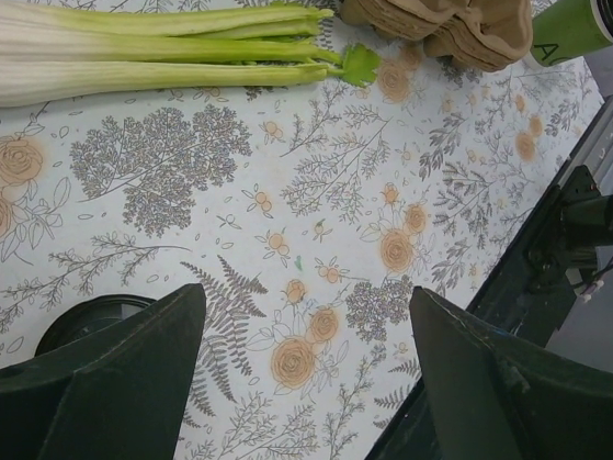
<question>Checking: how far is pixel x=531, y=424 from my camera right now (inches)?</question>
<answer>2.7</answer>
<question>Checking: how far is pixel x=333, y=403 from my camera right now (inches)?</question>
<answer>14.1</answer>
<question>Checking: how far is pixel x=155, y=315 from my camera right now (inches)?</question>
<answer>4.3</answer>
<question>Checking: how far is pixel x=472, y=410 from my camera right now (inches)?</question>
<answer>3.6</answer>
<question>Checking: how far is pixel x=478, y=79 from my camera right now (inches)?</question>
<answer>20.0</answer>
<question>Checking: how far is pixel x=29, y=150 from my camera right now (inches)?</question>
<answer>10.7</answer>
